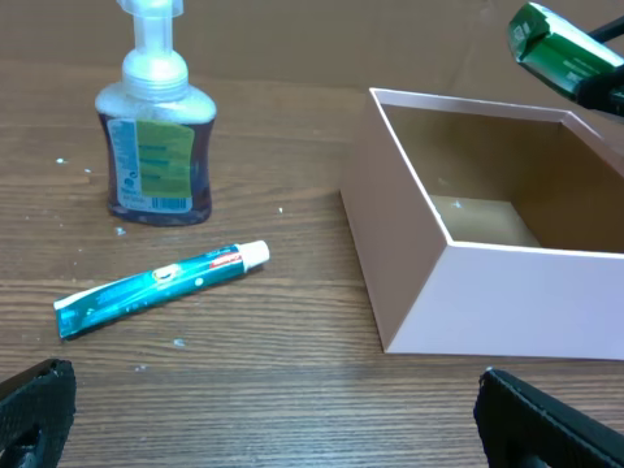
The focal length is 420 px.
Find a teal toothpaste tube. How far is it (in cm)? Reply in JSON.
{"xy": [122, 298], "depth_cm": 27.0}
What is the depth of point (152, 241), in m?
0.330
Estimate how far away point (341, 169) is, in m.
0.443
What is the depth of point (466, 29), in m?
0.573
